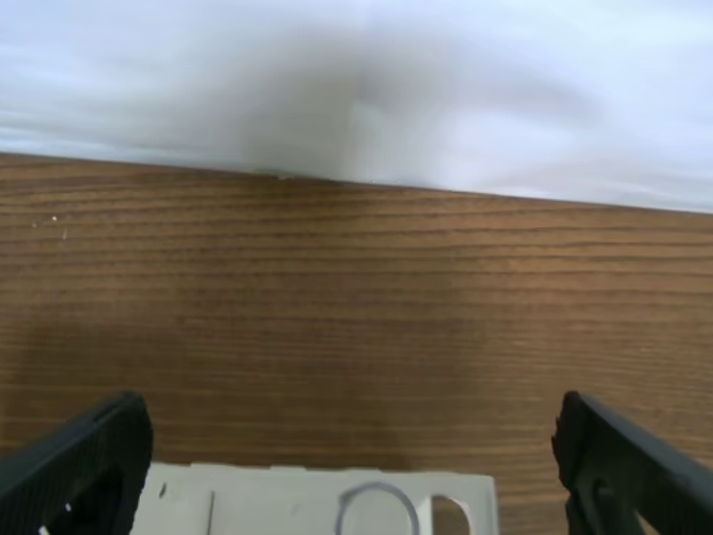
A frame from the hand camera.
Question: So is the surface at (636, 458) further from the camera than 3 centimetres, would you say?
1. No
2. Yes
Answer: 2. Yes

Question: What distance separates the surface at (266, 34) from the camera?
1. 19.3 centimetres
2. 10.1 centimetres
Answer: 1. 19.3 centimetres

Question: Relative to the camera, is the surface at (556, 318) nearer than the surface at (689, 64)?
1. No
2. Yes
Answer: 1. No

Question: How far is the surface at (251, 228) from where the picture was taken?
1. 47.9 centimetres
2. 90.0 centimetres
3. 13.6 centimetres
4. 25.5 centimetres
Answer: 4. 25.5 centimetres

Question: Depth check: which is nearer the camera, the surface at (177, 445) or the surface at (603, 165)?
1. the surface at (177, 445)
2. the surface at (603, 165)
Answer: 1. the surface at (177, 445)

